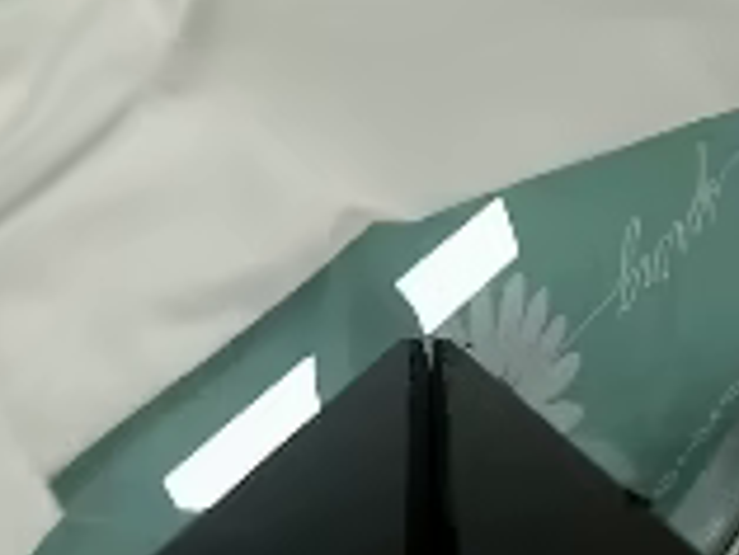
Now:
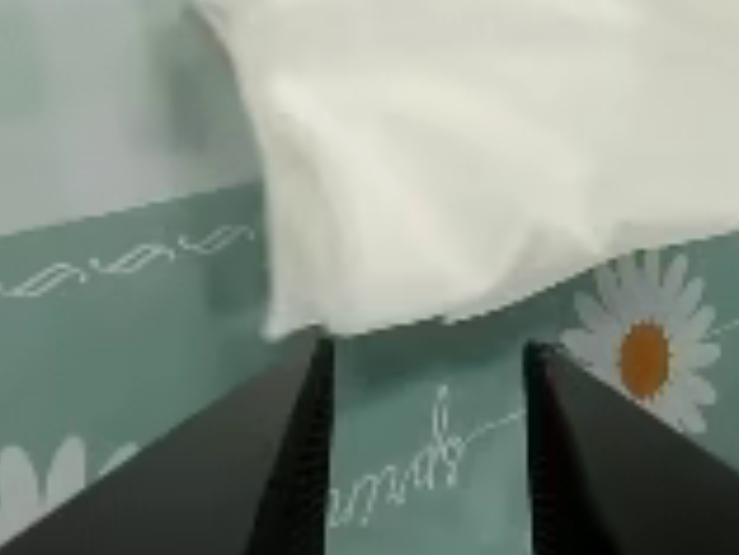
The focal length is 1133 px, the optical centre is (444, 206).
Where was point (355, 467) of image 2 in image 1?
out of view
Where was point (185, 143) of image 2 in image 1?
out of view
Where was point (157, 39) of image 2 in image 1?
out of view
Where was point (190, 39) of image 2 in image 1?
out of view
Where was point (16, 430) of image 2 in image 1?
out of view
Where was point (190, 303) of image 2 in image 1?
out of view
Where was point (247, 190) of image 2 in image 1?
out of view
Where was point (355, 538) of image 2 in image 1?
out of view
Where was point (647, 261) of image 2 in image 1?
[473, 307]
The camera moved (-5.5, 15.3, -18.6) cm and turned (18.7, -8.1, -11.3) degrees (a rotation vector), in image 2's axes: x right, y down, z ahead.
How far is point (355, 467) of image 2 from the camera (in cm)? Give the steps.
In image 1: out of view, so can't triangulate
Estimated depth ~ 46.8 cm
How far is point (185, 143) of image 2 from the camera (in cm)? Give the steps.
In image 1: out of view, so can't triangulate
Estimated depth ~ 42.8 cm
